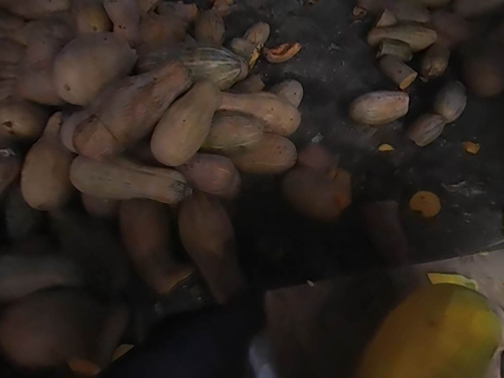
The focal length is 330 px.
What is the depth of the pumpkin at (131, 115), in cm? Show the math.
Opposite edges: (78, 153), (184, 65)
Actual size: about 33.0 cm
Size in pixels = sqrt((184 - 78)^2 + (153 - 65)^2) = 138 px
Distance from the camera = focal length * actual size / size in pixels = 330 * 33.0 / 138 = 78.9 cm
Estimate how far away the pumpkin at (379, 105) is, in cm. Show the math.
Opposite edges: (349, 108), (408, 108)
Actual size: about 21.3 cm
Size in pixels = 408 - 349 = 59 px
Distance from the camera = focal length * actual size / size in pixels = 330 * 21.3 / 59 = 119.1 cm
